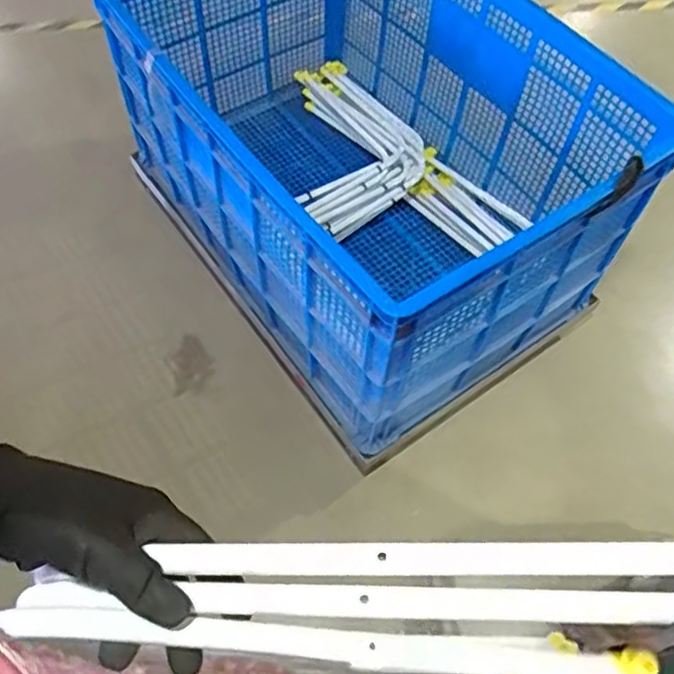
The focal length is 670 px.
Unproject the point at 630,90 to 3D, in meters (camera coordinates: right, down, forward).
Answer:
(0.534, -0.450, 1.214)

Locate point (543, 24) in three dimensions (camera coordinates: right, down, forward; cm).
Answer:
(40.2, -61.0, 128.9)

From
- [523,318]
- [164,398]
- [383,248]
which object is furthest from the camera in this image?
[383,248]

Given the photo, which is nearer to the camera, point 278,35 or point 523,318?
point 523,318

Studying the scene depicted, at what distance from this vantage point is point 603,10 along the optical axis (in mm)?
2440

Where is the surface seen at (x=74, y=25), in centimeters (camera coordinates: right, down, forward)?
(-91.2, -108.3, 226.1)

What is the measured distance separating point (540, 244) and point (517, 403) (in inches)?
24.25

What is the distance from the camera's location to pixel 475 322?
117.1 cm

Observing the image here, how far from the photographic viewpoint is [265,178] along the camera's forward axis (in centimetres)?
107.9

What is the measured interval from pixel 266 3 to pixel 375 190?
55.0 cm

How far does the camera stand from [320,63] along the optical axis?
190.8 centimetres

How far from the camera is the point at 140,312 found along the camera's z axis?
170.7 centimetres

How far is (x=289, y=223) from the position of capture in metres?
1.11

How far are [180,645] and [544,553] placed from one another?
0.21m

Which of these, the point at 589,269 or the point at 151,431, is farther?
the point at 151,431

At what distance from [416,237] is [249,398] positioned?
59.7 centimetres

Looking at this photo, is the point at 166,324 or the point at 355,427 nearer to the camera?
the point at 355,427

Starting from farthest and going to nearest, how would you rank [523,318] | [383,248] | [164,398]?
1. [383,248]
2. [164,398]
3. [523,318]

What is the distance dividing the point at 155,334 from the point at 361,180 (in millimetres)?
645

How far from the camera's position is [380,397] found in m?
1.20

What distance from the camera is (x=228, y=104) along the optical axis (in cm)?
187.2

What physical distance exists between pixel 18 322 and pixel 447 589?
1563 millimetres

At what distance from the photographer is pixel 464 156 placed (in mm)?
1710
